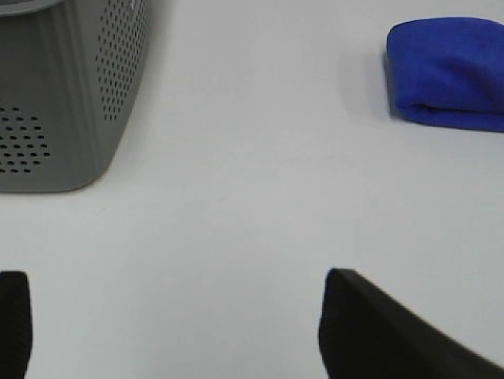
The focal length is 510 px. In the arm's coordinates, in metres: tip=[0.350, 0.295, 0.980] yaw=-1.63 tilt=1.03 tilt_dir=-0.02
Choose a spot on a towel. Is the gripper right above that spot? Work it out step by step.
Towel: at (455, 70)
Where the gripper would land: below the image
Gap right in the image ≈ 0.241 m
Gap up in the image ≈ 0.308 m
Image right, in the arm's axes = (cos(yaw), sin(yaw)) = (cos(-1.63), sin(-1.63)) = (-0.059, -0.998)
Image up, in the arm's axes = (-sin(yaw), cos(yaw)) = (0.998, -0.059)
Move = gap right · image right + gap up · image up = 0.241 · (-0.059, -0.998) + 0.308 · (0.998, -0.059) = (0.293, -0.259) m
Target = tip + move = (0.350, 0.295) + (0.293, -0.259) = (0.643, 0.036) m
Distance to move = √(0.293² + (-0.259)²) = 0.391 m
Lined up (within 0.02 m)? 0.391 ≥ 0.02, so no
